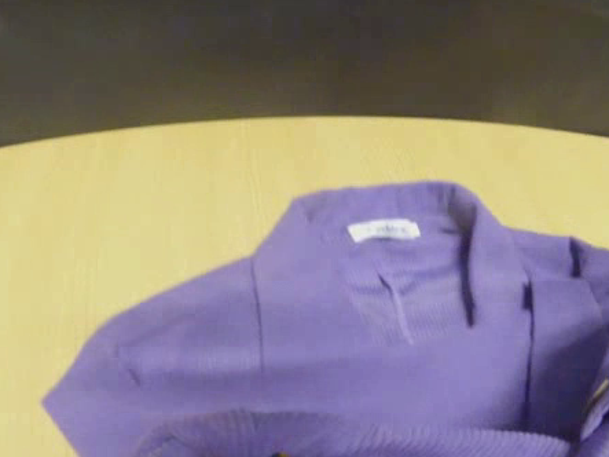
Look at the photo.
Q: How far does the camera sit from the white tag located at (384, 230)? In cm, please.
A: approximately 32 cm
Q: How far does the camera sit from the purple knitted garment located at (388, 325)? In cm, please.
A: approximately 27 cm
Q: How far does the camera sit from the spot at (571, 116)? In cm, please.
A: approximately 46 cm
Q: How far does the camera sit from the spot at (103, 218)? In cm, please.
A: approximately 35 cm
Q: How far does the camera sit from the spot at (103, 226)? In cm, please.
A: approximately 34 cm
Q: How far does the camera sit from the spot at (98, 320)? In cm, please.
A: approximately 28 cm
